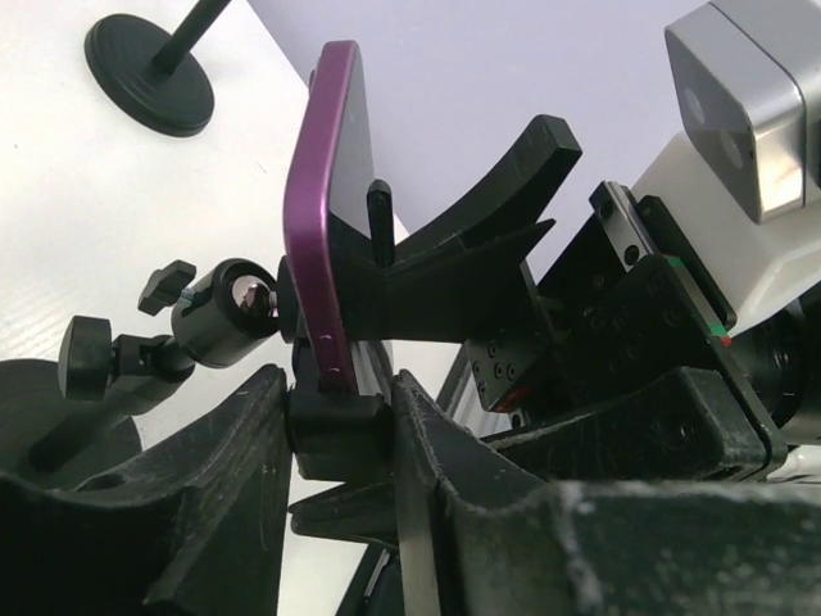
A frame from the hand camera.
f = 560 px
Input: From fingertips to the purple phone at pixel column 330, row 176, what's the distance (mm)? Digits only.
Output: 62
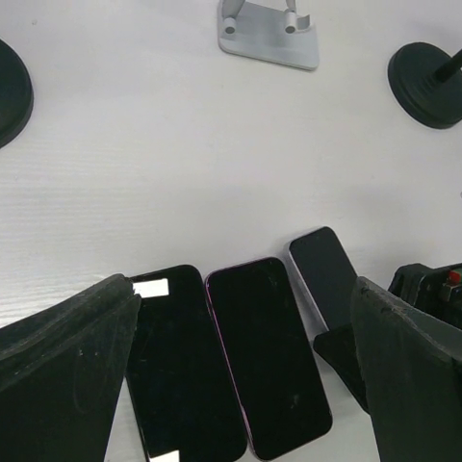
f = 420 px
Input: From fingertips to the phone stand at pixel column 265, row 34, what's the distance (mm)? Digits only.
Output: 356
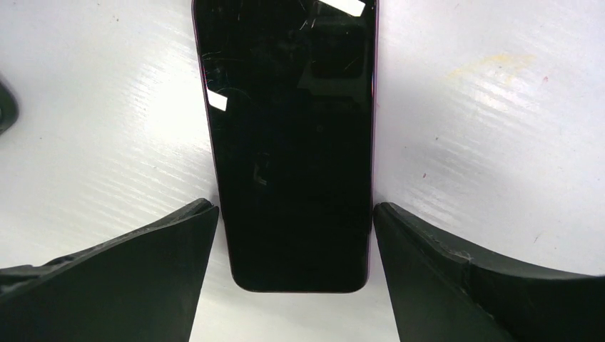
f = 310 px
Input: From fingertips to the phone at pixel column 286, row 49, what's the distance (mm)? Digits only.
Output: 72
